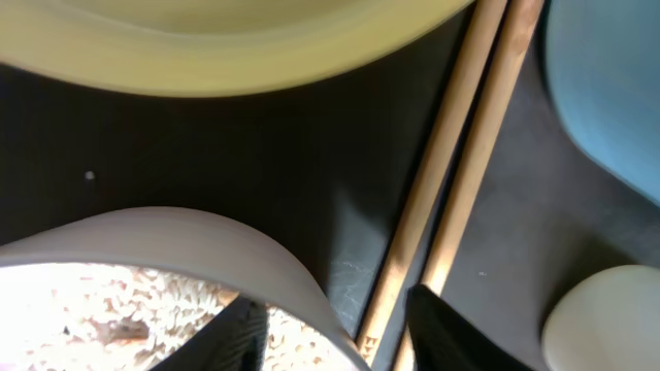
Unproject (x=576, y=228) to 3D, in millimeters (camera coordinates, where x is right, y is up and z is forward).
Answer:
(90, -16, 122)

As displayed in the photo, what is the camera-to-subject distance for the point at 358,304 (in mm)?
118

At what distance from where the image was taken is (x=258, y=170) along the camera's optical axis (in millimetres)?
97

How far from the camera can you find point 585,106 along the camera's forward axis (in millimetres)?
104

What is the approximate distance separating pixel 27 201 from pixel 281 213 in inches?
2.74

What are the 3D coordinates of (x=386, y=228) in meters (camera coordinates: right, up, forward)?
(0.018, -0.014, 0.110)

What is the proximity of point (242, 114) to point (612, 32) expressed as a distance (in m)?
0.108

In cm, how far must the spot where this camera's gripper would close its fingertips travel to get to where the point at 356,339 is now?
3.6

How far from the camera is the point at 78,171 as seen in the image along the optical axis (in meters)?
0.090

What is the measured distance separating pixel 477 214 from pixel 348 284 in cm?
5.1

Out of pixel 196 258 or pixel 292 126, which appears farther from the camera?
pixel 292 126

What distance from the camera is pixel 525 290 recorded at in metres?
0.129

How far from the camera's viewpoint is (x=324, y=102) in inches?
3.68

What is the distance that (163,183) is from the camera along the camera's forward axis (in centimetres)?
9.5

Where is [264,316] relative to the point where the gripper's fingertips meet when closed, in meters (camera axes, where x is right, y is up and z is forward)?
(-0.019, -0.004, 0.002)

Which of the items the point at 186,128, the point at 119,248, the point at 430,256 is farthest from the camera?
the point at 430,256

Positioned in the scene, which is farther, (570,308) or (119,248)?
(570,308)

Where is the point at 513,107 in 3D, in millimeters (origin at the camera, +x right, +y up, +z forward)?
(55, 24, 102)

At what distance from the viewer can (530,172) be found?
11.1cm

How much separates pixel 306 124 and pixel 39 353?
0.336 feet

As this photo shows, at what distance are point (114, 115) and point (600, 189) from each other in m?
0.157

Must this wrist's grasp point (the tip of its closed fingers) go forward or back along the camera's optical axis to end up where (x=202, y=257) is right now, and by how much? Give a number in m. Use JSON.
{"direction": "back", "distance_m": 0.028}

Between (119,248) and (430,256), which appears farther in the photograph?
(430,256)

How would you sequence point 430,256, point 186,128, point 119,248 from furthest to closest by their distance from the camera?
point 430,256 > point 186,128 > point 119,248

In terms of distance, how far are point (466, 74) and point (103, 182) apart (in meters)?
0.106

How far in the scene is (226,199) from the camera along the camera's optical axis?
0.099 m

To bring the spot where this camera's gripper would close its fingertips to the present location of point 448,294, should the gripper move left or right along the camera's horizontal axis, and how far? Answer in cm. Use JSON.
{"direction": "right", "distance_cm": 4.4}
